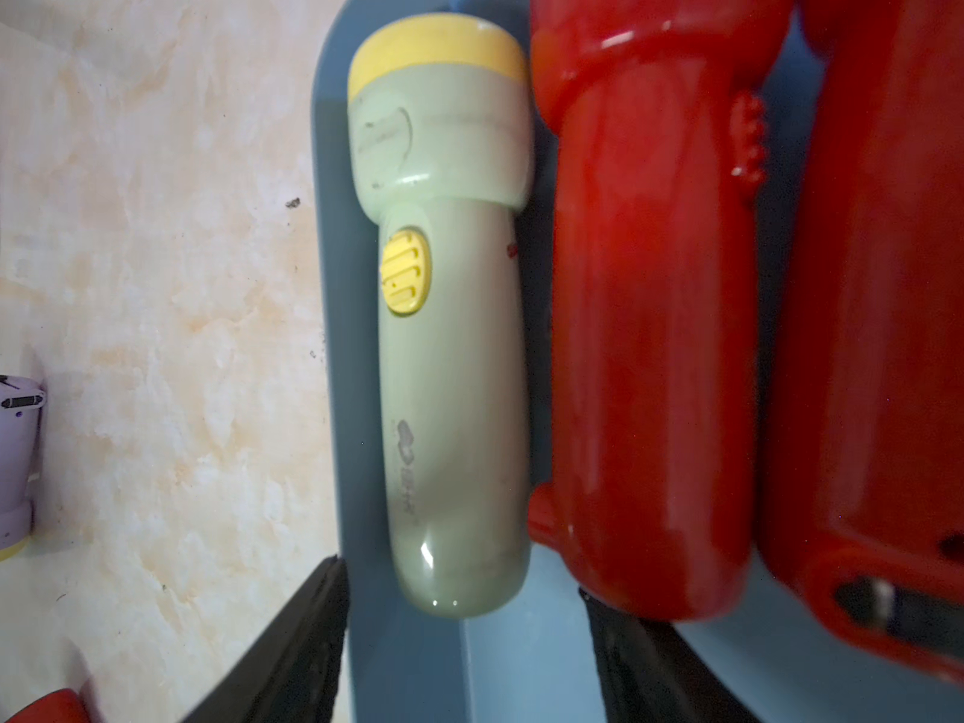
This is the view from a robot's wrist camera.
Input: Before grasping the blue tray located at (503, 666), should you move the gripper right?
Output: Yes
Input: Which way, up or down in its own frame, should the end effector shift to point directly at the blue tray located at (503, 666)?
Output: It's down.
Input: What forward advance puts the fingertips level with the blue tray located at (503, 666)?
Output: 0.9 cm or so.
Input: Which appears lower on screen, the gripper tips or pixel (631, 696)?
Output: In the image, pixel (631, 696) appears lower than the gripper tips.
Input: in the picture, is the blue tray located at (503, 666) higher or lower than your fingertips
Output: In the picture, the blue tray located at (503, 666) appears lower than the fingertips.
